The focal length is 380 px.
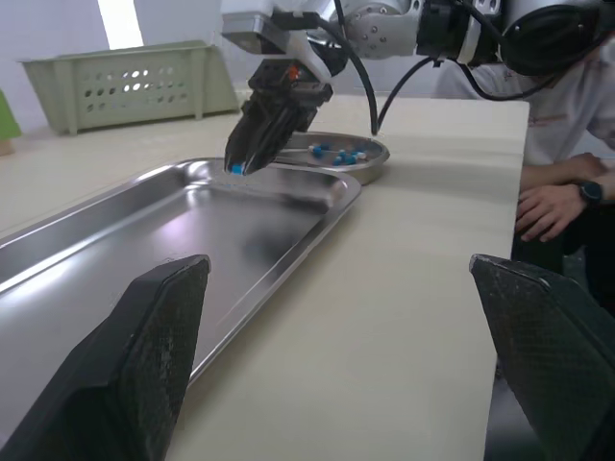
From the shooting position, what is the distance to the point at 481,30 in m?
0.31

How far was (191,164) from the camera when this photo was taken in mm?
383

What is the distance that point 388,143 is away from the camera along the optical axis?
47.9cm

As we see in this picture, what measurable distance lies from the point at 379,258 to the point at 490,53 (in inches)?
8.51

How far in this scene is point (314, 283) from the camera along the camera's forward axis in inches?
9.27

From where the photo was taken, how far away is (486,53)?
0.33 meters

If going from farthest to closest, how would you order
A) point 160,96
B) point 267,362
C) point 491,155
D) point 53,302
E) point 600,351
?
1. point 160,96
2. point 491,155
3. point 53,302
4. point 267,362
5. point 600,351

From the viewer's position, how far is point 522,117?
58.0 centimetres

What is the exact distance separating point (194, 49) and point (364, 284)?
523mm

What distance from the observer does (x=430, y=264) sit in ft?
0.81

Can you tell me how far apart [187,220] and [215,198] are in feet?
0.14

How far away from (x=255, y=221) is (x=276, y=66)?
129 mm

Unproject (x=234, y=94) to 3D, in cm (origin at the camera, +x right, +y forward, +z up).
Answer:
(-12.8, 64.8, 23.6)

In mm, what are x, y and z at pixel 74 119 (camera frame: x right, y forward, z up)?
(-370, 587, 177)

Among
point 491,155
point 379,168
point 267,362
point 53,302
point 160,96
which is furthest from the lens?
point 160,96

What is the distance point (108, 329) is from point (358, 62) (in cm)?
32.7

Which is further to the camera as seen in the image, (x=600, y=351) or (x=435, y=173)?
(x=435, y=173)

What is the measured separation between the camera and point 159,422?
67mm

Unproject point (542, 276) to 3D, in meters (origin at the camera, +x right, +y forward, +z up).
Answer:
(0.048, 0.077, -0.009)

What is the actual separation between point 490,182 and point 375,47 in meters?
0.17

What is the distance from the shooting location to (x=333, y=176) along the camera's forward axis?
1.070 ft

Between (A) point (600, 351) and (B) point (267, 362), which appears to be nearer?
(A) point (600, 351)

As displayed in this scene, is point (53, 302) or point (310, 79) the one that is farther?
point (310, 79)
